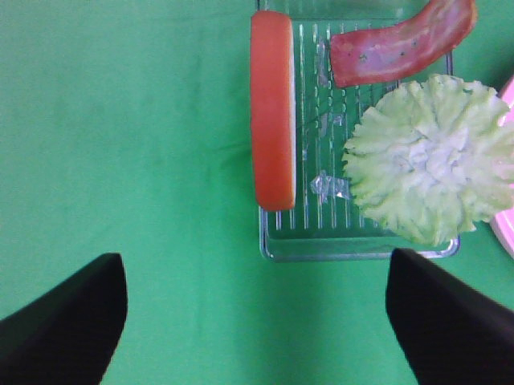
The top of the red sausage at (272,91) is 13 centimeters above the work surface.
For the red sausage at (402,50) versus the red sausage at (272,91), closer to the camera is the red sausage at (272,91).
